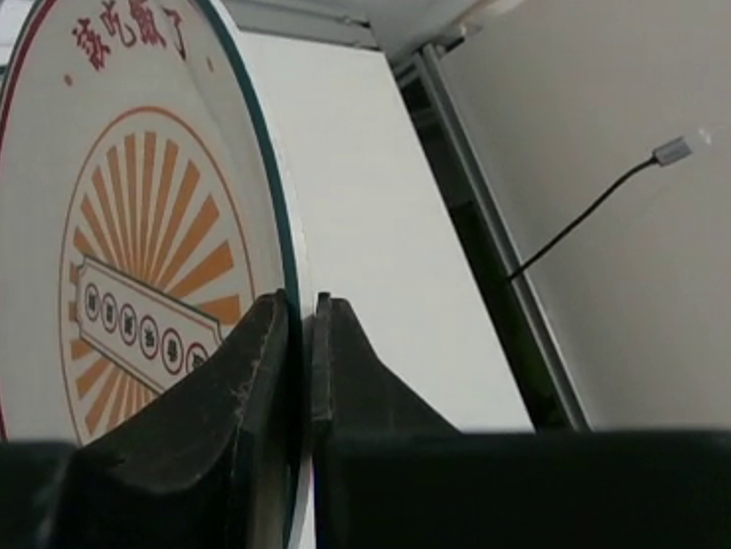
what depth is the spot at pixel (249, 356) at Maybe 10.9 centimeters.
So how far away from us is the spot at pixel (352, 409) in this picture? 9.0 centimeters, roughly.
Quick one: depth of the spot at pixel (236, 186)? I'd estimate 18.5 centimeters.
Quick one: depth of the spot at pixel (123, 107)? 21.0 centimeters, roughly.
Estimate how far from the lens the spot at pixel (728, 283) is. Depth: 80.8 centimeters.
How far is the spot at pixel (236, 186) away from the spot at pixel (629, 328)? About 76.8 centimeters apart.
